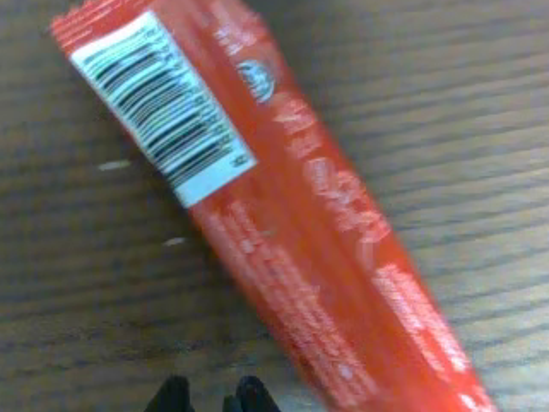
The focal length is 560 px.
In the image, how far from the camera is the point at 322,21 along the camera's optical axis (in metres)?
0.107

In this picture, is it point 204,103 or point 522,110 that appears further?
point 522,110

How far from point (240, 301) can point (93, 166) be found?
0.037 m

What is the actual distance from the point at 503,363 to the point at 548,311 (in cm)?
1.3

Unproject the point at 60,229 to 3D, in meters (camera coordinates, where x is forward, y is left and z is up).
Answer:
(0.098, 0.039, -0.004)

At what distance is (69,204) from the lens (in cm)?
9.8

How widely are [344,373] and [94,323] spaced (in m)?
0.045

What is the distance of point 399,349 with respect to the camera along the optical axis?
0.096 meters

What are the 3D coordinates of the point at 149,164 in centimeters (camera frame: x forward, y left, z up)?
(10.1, 2.3, 0.8)

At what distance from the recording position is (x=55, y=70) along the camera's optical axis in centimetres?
9.7

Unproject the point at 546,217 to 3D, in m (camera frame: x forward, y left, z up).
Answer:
(0.116, -0.053, -0.002)

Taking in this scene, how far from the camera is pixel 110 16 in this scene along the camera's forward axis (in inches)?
3.51

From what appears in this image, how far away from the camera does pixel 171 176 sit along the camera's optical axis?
3.62 inches

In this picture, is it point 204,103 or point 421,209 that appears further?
point 421,209

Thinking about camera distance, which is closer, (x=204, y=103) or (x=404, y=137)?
(x=204, y=103)

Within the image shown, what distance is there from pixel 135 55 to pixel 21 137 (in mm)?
28

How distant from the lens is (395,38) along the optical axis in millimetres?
109

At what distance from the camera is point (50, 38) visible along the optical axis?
9.7cm

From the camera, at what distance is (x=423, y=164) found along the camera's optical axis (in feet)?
0.363

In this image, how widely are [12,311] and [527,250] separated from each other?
0.325ft
